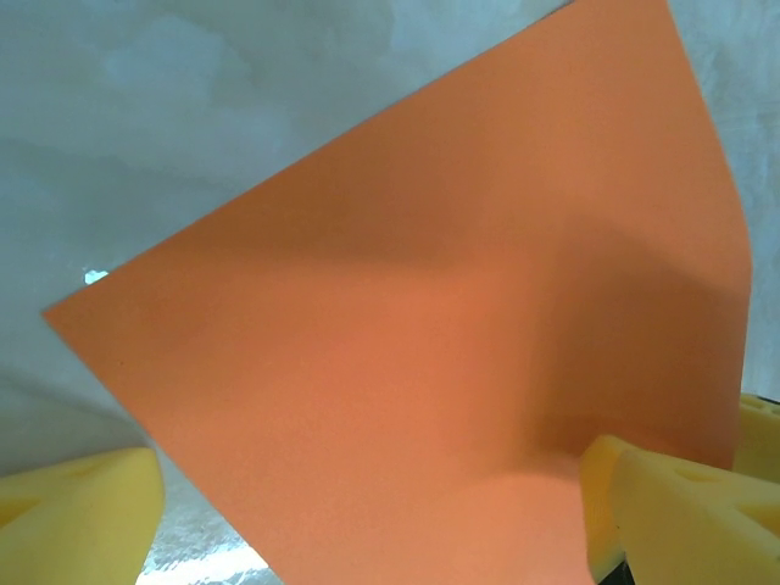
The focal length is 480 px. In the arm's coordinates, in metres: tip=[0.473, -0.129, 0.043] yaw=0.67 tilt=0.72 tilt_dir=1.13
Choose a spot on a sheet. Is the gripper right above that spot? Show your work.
Sheet: at (427, 305)
Spot straight below the gripper: (320, 428)
Gap right in the picture ≈ 0.032 m
Gap up in the picture ≈ 0.027 m
Picture right, in the arm's axes = (cos(yaw), sin(yaw)) = (cos(0.67), sin(0.67)) = (0.784, 0.621)
Picture up, in the arm's axes = (-sin(yaw), cos(yaw)) = (-0.621, 0.784)
Move = gap right × picture right + gap up × picture up = 0.032 × (0.784, 0.621) + 0.027 × (-0.621, 0.784) = (0.008, 0.041) m
Target = tip + move = (0.473, -0.129) + (0.008, 0.041) = (0.481, -0.088) m
Distance to move = √(0.008² + 0.041²) = 0.042 m
Lined up (within 0.02 m)? 0.042 ≥ 0.02, so no
